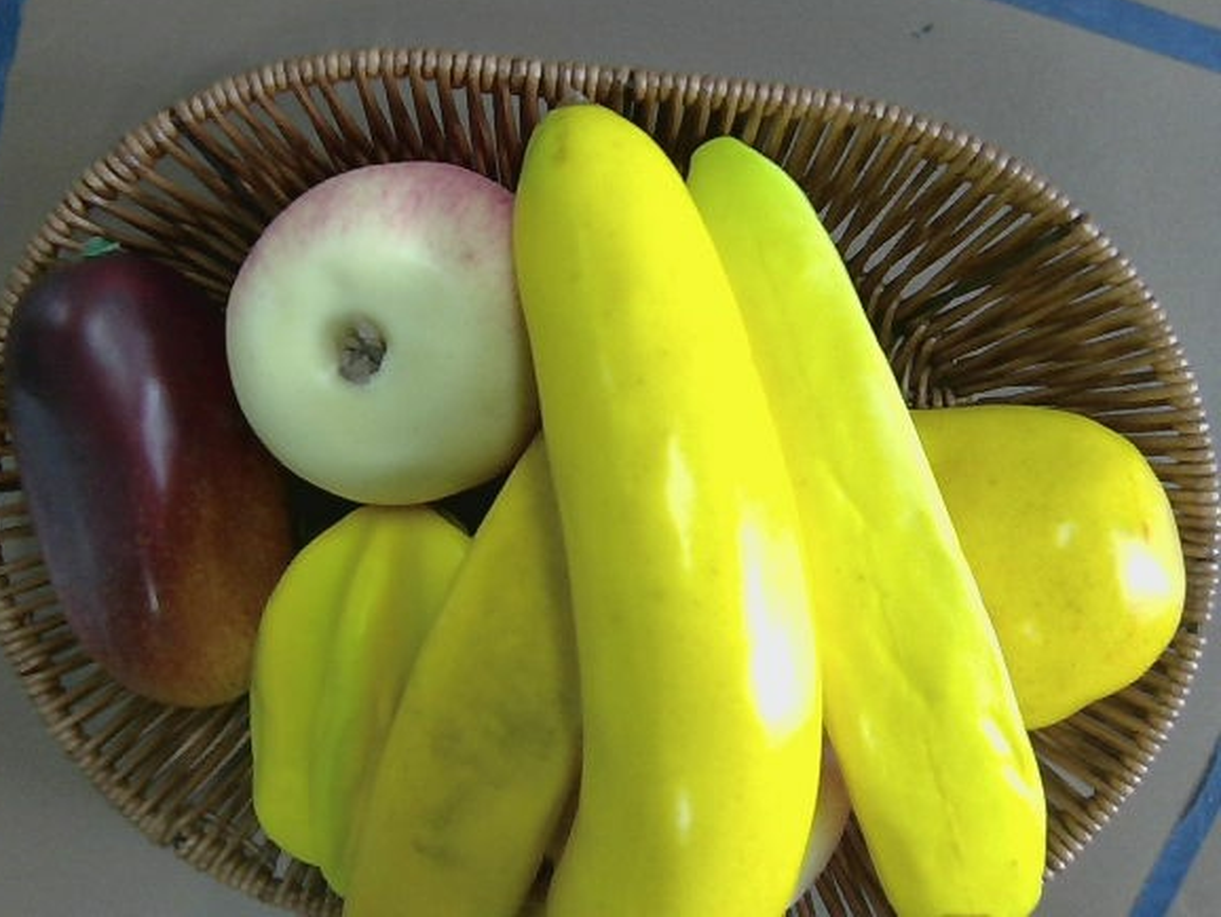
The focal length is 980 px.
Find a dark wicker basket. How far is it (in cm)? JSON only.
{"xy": [998, 294], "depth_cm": 23.5}
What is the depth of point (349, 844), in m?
0.197
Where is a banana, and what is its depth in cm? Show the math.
Position in the image: (698, 664)
Edges: (559, 515), (794, 504)
Span in the image = sqrt((794 - 559)^2 + (515 - 504)^2) = 235 px
Physical span ≈ 3.7 cm
Depth = focal length * physical span / span in the image = 980 * 3.7 / 235 = 15.4 cm
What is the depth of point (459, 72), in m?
0.212
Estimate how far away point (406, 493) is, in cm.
20.3
